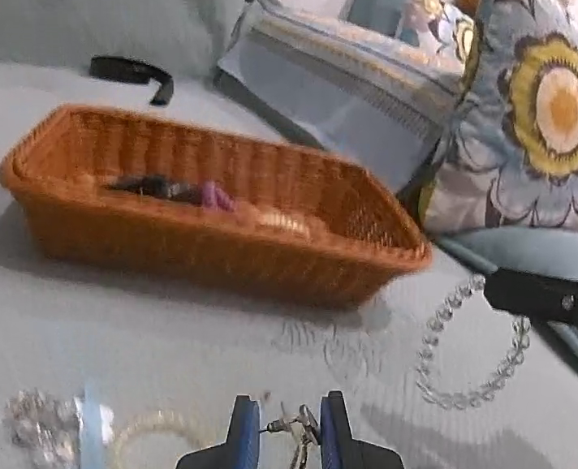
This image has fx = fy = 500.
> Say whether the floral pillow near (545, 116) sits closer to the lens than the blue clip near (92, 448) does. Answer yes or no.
No.
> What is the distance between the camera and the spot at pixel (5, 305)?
Approximately 25.0 cm.
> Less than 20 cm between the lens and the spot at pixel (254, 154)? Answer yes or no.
No.
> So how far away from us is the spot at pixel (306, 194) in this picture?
Approximately 46.8 cm.
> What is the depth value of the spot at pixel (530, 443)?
Approximately 28.0 cm.
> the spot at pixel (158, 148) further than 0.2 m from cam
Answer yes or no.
Yes.
